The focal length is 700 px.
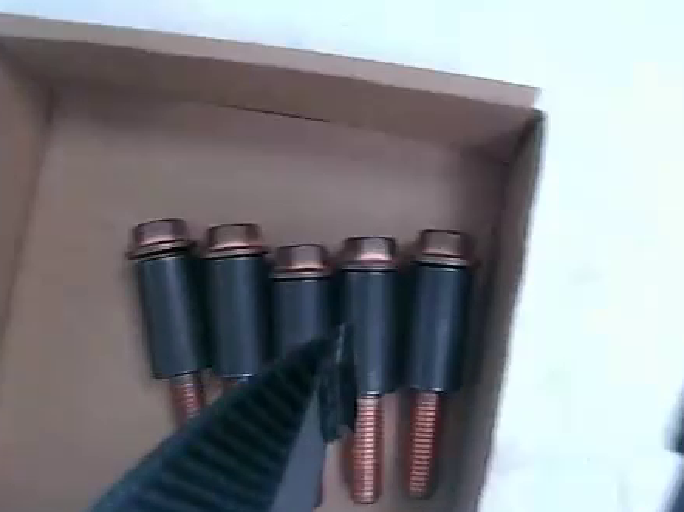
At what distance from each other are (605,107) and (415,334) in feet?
0.286

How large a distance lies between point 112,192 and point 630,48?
16.1 cm

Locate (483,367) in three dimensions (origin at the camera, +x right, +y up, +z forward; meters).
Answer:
(0.039, -0.031, 0.192)

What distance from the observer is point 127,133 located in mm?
219

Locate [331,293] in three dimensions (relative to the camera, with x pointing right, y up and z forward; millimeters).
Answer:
(-3, -10, 198)

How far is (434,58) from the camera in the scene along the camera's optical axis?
8.08 inches

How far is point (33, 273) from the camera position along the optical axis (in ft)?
0.733

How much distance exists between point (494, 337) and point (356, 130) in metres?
0.074

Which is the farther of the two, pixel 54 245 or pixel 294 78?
pixel 54 245

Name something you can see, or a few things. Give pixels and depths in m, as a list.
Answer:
- cardboard box (47, 327): 0.223 m

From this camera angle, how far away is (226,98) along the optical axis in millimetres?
206

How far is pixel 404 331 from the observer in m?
0.197

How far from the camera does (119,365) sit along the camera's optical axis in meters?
0.219

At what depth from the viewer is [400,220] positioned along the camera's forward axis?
20.6cm

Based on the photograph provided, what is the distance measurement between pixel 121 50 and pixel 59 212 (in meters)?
0.061

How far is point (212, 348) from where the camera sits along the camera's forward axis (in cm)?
20.2
